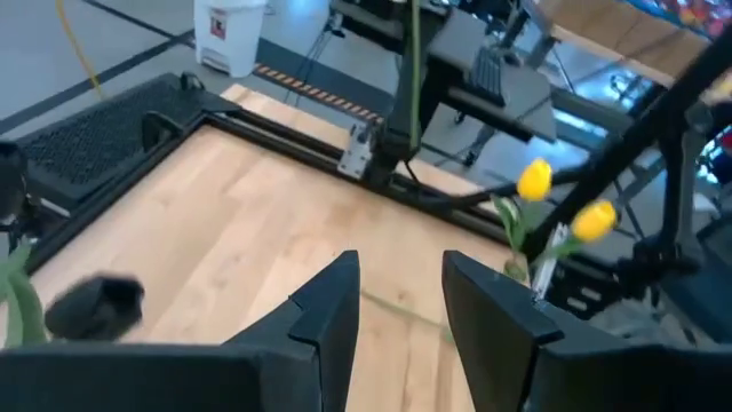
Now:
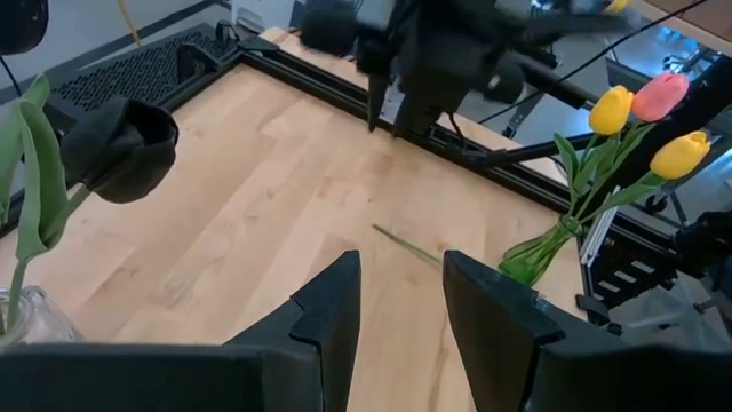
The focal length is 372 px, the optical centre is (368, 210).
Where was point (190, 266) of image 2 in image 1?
[161, 340]
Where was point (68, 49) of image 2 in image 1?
[25, 96]
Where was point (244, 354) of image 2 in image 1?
on the gripper
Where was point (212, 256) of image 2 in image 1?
[182, 328]
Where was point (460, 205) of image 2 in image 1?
[420, 251]
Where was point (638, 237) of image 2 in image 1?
[586, 267]
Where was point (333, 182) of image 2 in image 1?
[298, 240]
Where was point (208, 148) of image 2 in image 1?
[175, 216]
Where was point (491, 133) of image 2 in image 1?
[447, 176]
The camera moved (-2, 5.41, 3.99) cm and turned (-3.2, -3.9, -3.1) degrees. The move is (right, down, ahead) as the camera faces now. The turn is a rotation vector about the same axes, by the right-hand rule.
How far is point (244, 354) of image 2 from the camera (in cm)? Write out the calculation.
Same point in image 1: it moves with the camera, so can't triangulate
Estimated depth ~ 3.6 cm
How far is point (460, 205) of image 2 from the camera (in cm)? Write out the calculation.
Same point in image 1: (420, 251)
Lens distortion: small
Corrected for the turn = (420, 251) rotated by (3.2, 3.9, 3.1) degrees = (444, 234)
Disparity in y = 234 - 205 = 29 px
Pixels from centre = 234 - 210 = 24 px
Depth = (focal length * move down - pixels from centre * move ahead) / disparity = (372 * 5.41 - 24 * 3.99) / 29 = (2012.52 - 95.76) / 29 = 1916.76 / 29 = 66.1 cm
